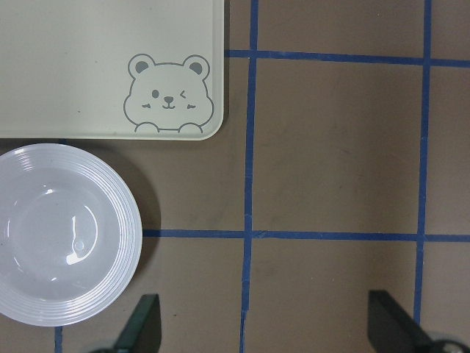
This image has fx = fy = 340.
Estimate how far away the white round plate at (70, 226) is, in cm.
42.3
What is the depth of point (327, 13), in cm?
45.3
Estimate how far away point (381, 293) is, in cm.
14.1
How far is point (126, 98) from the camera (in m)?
0.443
